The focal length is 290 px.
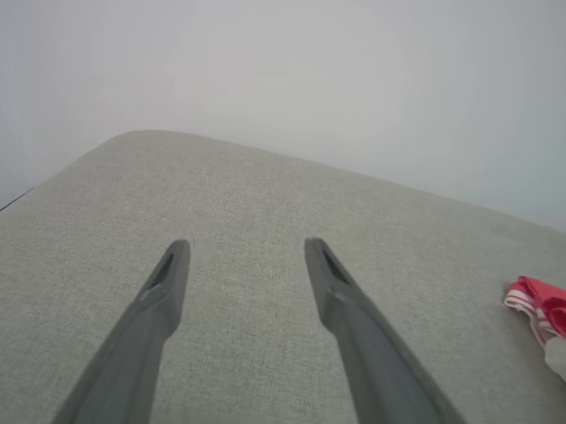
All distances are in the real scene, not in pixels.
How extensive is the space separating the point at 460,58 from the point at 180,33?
20.40 inches

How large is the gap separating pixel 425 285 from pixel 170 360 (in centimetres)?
22.7

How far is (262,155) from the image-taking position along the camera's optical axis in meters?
0.453

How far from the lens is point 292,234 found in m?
0.295

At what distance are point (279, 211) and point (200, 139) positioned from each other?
0.747ft

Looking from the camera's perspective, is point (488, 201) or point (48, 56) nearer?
point (48, 56)

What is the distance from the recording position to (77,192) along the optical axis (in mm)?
290

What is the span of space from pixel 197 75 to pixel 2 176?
0.562 m

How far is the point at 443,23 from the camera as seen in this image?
0.512 metres

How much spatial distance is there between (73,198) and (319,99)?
46.8 centimetres

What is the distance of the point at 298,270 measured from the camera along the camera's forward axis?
0.846 feet

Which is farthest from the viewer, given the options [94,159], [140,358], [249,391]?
[94,159]

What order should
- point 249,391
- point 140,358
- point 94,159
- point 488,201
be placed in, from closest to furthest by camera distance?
point 140,358 < point 249,391 < point 94,159 < point 488,201

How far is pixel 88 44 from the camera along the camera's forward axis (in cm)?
51.2

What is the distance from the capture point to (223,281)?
0.230 metres

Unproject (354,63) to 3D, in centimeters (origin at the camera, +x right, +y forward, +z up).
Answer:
(13.1, 54.6, 27.7)

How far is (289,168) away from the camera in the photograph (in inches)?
16.76

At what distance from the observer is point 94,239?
0.781 feet

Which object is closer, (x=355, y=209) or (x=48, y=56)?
(x=355, y=209)

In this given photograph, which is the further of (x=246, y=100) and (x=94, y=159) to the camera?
(x=246, y=100)

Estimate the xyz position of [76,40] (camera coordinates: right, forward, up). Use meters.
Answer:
(-0.405, 0.507, 0.340)

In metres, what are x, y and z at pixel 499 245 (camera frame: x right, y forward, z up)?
(0.262, 0.379, -0.040)

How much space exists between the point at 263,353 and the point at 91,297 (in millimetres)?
130
